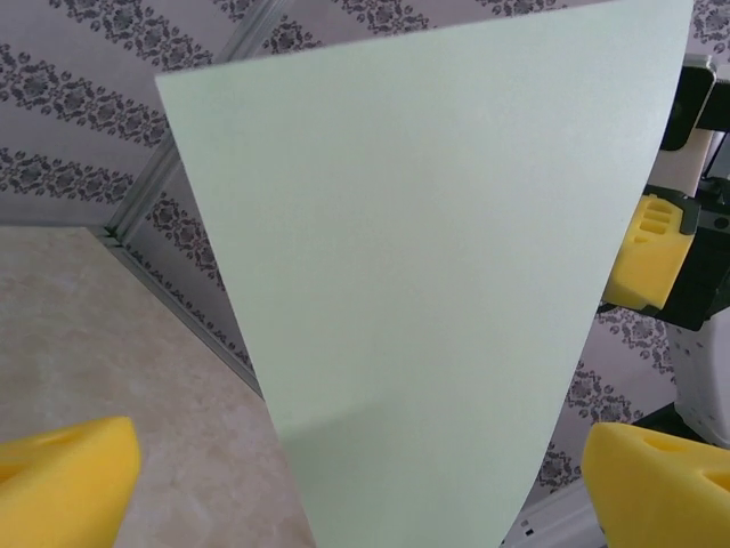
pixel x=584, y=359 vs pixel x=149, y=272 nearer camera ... pixel x=584, y=359
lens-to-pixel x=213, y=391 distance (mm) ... 661
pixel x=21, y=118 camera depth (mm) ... 589
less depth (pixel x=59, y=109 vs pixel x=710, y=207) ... pixel x=710, y=207
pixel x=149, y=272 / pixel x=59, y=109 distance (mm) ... 338
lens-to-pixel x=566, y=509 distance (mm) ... 440
